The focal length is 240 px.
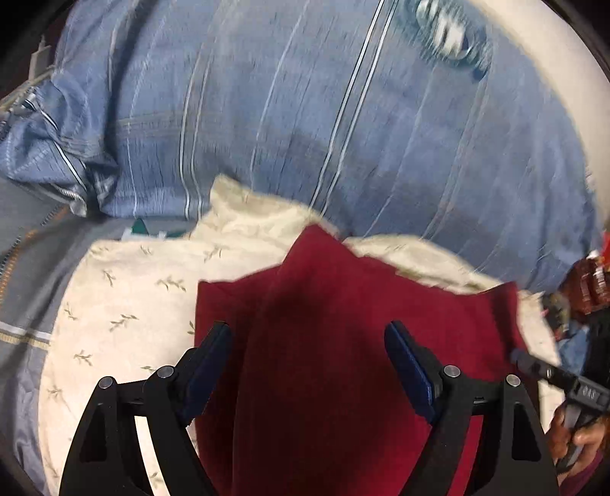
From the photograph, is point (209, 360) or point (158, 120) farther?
point (158, 120)

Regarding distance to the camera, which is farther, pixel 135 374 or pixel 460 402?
pixel 135 374

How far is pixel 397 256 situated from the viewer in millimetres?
286

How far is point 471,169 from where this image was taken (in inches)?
10.25

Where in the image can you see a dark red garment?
(343, 324)

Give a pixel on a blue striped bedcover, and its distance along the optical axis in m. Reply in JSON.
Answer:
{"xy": [343, 115], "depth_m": 0.217}

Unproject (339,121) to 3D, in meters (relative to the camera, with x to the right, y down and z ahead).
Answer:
(0.034, -0.145, 0.221)

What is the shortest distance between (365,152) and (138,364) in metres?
0.29

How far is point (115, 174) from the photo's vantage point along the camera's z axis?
0.21 m

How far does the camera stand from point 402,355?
9.0 centimetres

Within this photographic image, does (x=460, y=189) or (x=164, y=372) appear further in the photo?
(x=460, y=189)

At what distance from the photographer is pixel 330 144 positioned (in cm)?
23.2

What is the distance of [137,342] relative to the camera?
0.443 feet

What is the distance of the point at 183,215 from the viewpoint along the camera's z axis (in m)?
0.26

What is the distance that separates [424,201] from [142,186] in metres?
0.36

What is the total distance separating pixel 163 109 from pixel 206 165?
8.8cm

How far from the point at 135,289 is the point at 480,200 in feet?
1.45

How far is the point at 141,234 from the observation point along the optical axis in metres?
0.22

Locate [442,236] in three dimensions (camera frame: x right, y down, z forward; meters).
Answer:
(0.199, -0.032, 0.308)
